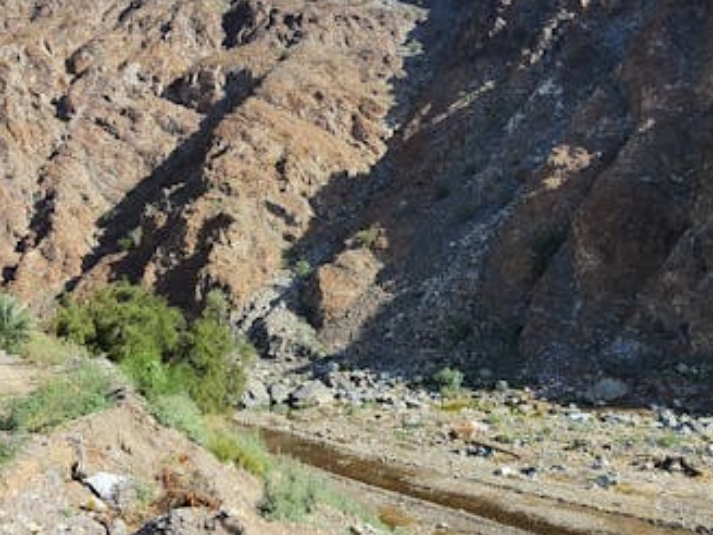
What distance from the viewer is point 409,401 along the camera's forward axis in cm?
2347

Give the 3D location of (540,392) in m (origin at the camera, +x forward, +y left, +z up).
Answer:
(22.87, -5.60, -3.85)

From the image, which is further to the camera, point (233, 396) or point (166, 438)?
point (233, 396)

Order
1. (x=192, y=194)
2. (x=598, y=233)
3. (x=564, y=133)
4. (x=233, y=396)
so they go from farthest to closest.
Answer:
(x=192, y=194)
(x=564, y=133)
(x=598, y=233)
(x=233, y=396)

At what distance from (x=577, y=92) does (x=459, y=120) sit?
6562mm

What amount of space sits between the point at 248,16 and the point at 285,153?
2242 cm

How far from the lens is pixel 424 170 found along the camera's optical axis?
39550 millimetres

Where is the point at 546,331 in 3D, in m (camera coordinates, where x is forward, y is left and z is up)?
(26.27, -6.62, -2.28)

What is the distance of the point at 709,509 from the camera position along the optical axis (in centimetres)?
1319

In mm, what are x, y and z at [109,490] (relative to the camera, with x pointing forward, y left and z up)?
(6353, 2137, -1933)

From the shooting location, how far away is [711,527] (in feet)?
40.7

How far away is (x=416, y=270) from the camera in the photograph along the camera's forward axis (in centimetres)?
3318

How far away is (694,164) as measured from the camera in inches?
1097

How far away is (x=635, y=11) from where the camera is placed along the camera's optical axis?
39.9 m

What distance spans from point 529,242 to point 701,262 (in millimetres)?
7199

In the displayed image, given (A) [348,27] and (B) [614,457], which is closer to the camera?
(B) [614,457]

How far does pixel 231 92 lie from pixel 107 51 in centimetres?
1077

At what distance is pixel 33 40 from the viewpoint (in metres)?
55.1

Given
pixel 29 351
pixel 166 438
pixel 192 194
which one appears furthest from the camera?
pixel 192 194

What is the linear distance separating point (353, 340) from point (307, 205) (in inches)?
505

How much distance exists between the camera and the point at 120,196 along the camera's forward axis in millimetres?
48496

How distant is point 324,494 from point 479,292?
21.5 m

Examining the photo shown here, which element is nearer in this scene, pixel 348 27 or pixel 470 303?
pixel 470 303
